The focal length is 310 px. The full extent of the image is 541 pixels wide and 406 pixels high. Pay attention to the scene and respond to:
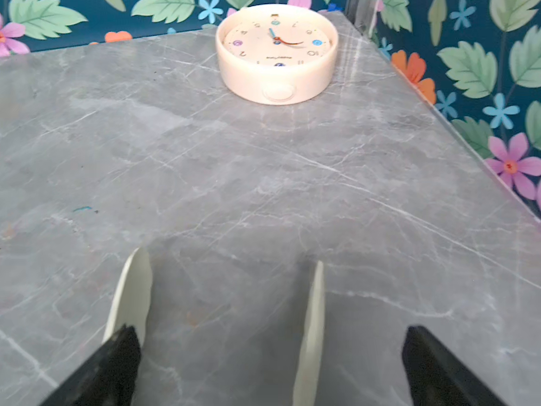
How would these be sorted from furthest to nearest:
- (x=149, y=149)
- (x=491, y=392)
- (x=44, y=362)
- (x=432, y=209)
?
(x=149, y=149)
(x=432, y=209)
(x=44, y=362)
(x=491, y=392)

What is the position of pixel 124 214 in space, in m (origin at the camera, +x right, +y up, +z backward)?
(-0.107, -0.007, -0.229)

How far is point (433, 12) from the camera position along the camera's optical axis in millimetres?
339

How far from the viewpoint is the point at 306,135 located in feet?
0.903

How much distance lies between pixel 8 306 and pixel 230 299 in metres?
0.134

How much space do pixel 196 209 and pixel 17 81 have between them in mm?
258

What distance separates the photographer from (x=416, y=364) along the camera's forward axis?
0.094 meters

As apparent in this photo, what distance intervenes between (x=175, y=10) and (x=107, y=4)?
82 millimetres

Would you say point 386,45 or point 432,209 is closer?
point 432,209

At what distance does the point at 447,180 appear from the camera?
24.8 centimetres

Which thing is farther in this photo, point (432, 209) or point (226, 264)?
point (432, 209)

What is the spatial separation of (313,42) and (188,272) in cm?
23.3

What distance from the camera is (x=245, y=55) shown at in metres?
0.290

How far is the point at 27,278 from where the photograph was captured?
202 millimetres

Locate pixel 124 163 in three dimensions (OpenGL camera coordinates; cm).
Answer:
(-12.1, 3.2, -25.5)

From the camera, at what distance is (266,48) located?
0.297 metres

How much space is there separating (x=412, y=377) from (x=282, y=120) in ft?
0.740

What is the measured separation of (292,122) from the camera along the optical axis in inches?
11.19

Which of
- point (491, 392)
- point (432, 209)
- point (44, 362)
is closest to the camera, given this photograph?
point (491, 392)

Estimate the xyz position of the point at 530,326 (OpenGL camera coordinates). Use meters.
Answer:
(0.150, -0.066, -0.190)

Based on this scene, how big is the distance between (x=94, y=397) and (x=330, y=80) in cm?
30.0

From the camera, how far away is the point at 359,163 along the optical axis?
0.258 m

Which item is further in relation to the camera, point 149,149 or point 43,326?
point 149,149
